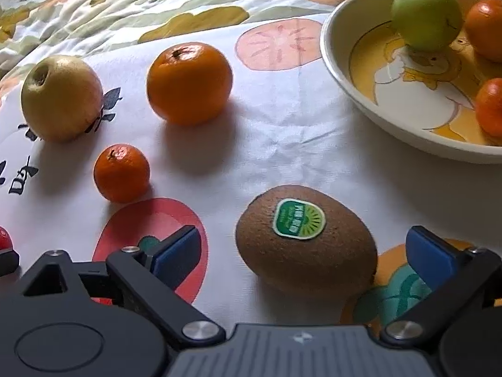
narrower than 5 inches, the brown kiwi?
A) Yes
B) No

A) Yes

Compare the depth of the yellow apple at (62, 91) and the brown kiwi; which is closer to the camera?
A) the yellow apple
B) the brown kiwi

B) the brown kiwi

